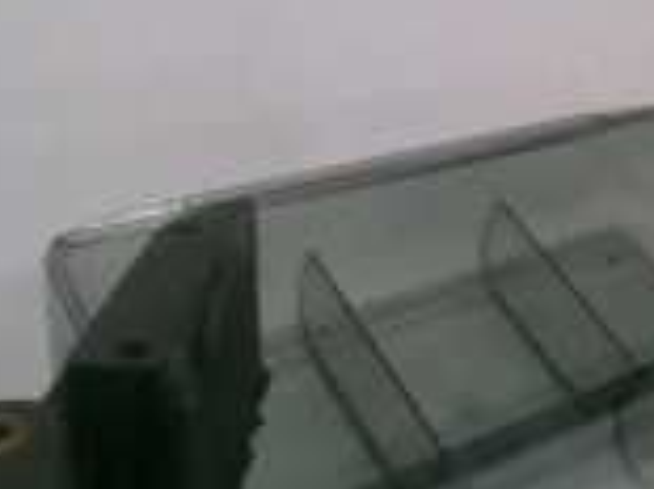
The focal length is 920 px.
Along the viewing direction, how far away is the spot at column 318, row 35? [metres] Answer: 0.328 m
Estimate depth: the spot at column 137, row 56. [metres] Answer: 0.297 m
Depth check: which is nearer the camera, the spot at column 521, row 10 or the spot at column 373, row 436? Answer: the spot at column 373, row 436
